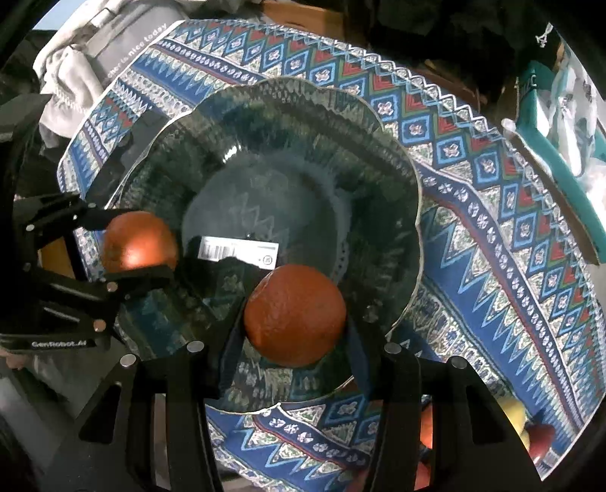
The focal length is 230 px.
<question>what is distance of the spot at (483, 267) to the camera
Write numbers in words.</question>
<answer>Thirteen centimetres.</answer>
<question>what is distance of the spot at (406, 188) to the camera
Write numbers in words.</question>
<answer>Twelve centimetres.</answer>
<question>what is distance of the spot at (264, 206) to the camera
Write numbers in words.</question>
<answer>Nineteen centimetres.</answer>
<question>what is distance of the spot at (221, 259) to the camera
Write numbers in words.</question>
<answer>Nineteen centimetres.</answer>
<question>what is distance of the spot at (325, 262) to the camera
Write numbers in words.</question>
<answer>Seventeen centimetres.</answer>
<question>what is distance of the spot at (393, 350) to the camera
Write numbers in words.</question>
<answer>Seven centimetres.</answer>
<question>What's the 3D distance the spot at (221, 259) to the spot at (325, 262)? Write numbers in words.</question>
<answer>Nine centimetres.</answer>
